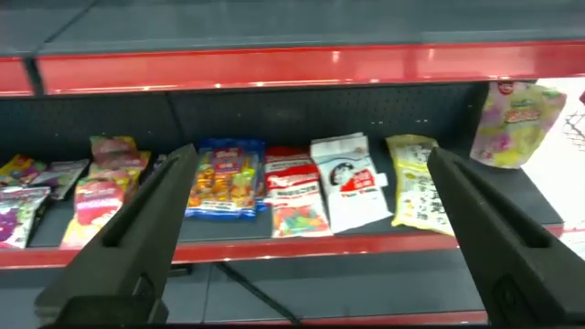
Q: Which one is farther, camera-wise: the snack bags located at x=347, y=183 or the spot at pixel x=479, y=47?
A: The snack bags located at x=347, y=183 is the farther one.
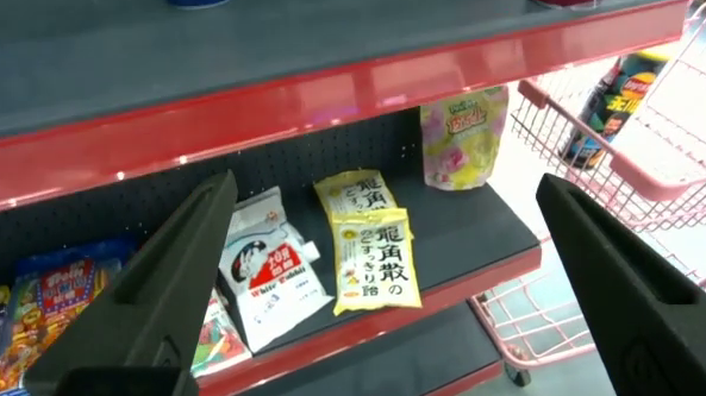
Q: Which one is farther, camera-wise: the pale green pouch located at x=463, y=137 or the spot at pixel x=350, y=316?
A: The pale green pouch located at x=463, y=137 is the farther one.
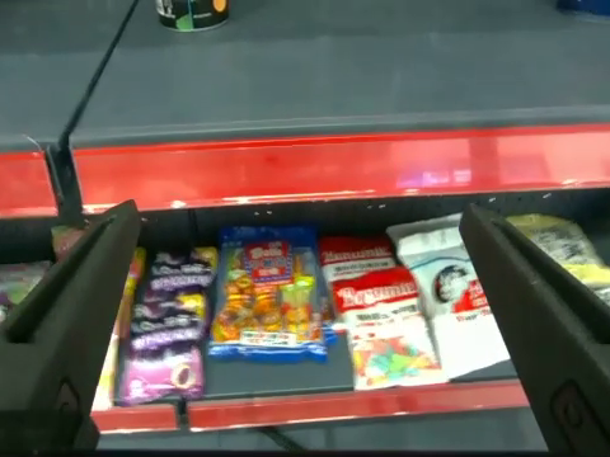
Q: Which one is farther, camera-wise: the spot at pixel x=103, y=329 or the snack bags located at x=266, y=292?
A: The snack bags located at x=266, y=292 is the farther one.
